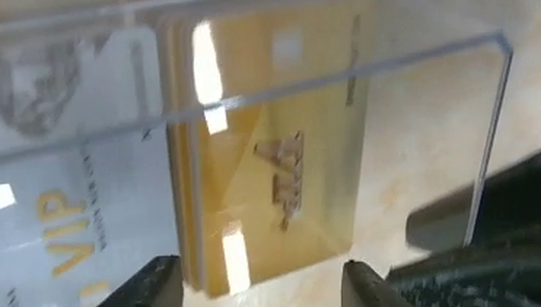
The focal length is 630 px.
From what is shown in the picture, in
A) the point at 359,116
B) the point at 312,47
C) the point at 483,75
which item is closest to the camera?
the point at 312,47

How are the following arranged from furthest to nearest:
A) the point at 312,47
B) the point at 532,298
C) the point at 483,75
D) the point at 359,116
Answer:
the point at 483,75 > the point at 359,116 > the point at 312,47 > the point at 532,298

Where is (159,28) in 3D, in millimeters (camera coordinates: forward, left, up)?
(164, 29, 32)

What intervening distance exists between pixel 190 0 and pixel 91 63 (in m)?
0.031

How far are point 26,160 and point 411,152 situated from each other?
137 mm

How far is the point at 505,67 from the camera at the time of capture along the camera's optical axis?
0.777 feet

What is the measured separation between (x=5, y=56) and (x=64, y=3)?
1.9 centimetres

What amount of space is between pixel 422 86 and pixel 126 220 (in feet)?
0.367

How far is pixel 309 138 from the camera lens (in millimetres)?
192

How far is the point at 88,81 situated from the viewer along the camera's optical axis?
157 millimetres

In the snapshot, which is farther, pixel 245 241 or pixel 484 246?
pixel 245 241

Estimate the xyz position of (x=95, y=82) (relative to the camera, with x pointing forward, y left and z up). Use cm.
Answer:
(15.7, 4.4, 1.7)

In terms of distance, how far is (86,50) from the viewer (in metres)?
0.156

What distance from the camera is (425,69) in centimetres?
21.8

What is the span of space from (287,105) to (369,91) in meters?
0.039

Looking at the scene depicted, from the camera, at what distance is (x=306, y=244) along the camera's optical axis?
208 millimetres

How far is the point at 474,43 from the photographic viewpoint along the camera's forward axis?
0.224 meters

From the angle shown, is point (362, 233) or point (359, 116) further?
point (362, 233)

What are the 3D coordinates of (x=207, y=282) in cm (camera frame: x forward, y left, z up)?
(19.2, 1.9, -4.0)

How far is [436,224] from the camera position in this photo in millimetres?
178

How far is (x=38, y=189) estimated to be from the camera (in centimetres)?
15.8

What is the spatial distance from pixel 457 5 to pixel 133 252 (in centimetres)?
13.1

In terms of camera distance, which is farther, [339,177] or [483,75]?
[483,75]
